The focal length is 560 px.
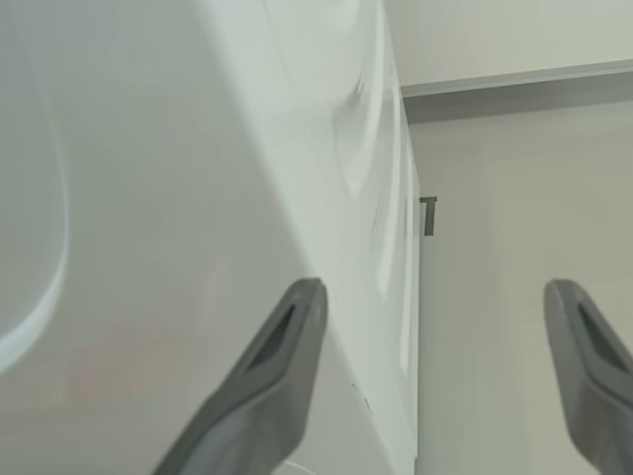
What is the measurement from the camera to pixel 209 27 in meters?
0.188

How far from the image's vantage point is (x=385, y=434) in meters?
0.344

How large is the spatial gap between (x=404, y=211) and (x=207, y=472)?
510mm

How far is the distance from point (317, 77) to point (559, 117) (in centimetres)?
63.5

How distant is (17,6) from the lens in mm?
190

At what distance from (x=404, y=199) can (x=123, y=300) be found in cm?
36.0

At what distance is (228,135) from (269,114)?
20 millimetres

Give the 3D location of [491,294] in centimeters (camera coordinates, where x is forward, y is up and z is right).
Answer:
(58.0, -6.1, 18.6)

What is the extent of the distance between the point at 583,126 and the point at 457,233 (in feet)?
0.932

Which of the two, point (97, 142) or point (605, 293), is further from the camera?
point (605, 293)

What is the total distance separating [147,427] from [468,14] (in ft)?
2.147

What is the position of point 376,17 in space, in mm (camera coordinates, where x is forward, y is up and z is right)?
(564, 214, 59)

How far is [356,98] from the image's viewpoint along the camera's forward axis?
1.299 feet

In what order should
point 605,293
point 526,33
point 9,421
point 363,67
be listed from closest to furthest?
point 9,421, point 363,67, point 605,293, point 526,33

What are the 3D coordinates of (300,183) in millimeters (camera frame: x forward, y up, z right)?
(245, 23, -7)

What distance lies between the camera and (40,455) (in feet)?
1.242

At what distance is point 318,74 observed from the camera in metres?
0.299

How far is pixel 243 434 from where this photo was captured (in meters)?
0.074

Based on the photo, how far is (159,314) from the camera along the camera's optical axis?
27.5 centimetres

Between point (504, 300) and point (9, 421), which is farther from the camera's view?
point (504, 300)

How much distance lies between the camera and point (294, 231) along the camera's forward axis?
23.7cm

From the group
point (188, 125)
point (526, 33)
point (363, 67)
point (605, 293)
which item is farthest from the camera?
point (526, 33)

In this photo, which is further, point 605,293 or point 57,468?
point 605,293
